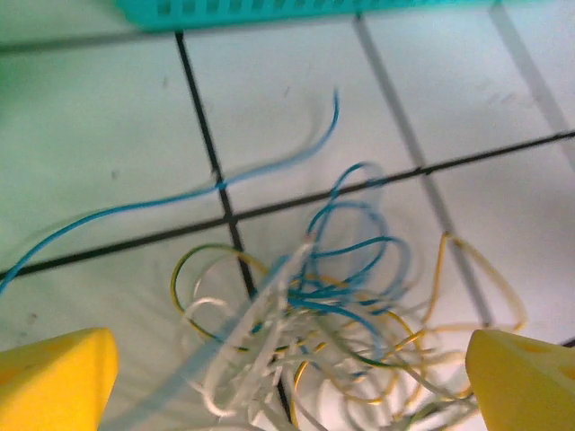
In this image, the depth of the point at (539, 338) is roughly 6 in.
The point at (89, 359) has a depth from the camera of 3 in.
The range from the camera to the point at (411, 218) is 7 in.
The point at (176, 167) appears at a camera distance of 6 in.
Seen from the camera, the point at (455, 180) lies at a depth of 7 in.
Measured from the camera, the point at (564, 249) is 7 in away.
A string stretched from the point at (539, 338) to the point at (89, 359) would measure 7 in.
